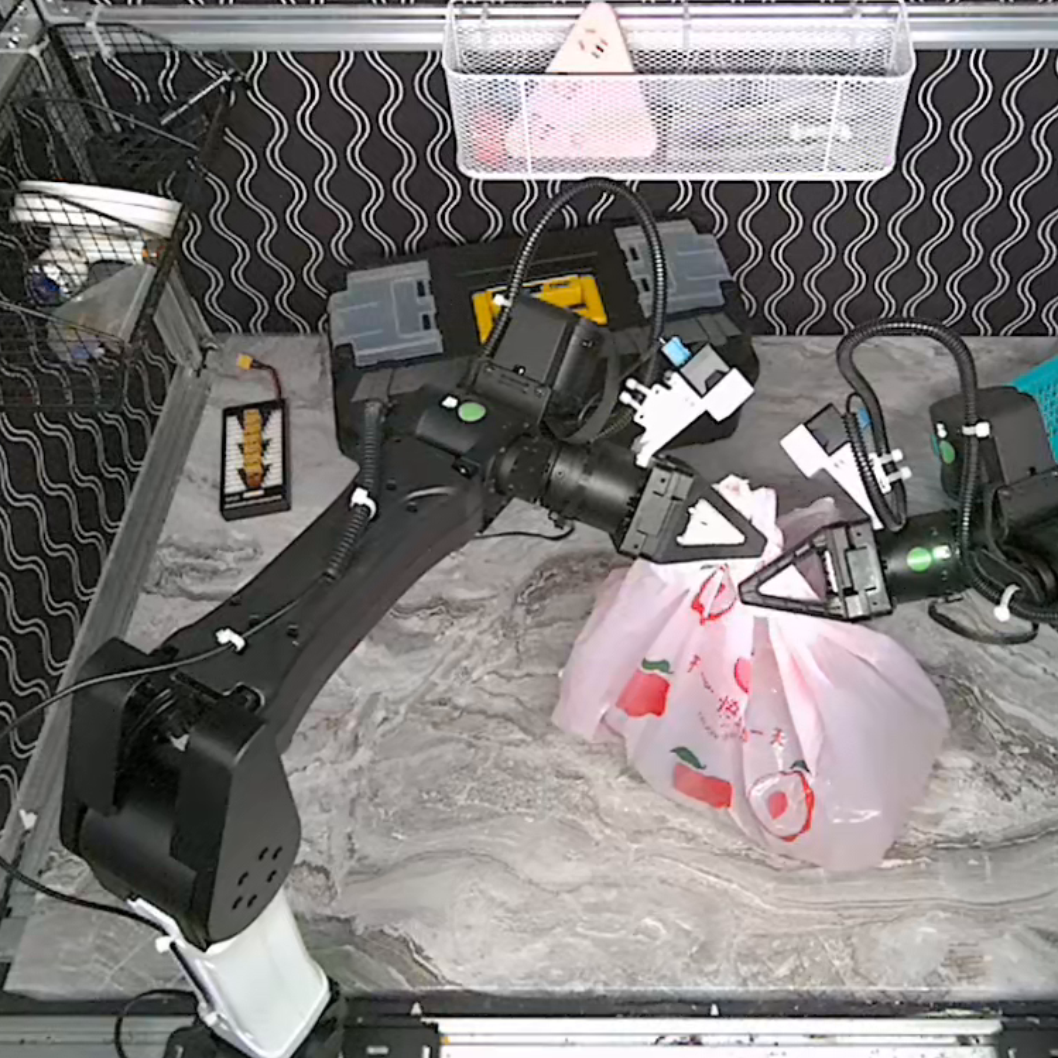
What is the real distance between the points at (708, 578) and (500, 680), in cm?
31.7
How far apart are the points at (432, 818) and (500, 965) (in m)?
0.132
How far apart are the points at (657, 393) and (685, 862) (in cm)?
40.9
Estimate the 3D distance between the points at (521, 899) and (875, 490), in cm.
45.4
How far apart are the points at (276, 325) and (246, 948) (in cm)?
83.7
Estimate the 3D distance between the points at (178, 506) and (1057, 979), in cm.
91.7
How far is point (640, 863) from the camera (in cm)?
86.2
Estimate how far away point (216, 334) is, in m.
1.268
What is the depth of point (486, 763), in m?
0.911
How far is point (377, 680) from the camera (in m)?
0.963
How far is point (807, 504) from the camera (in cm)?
81.4
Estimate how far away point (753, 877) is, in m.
0.851
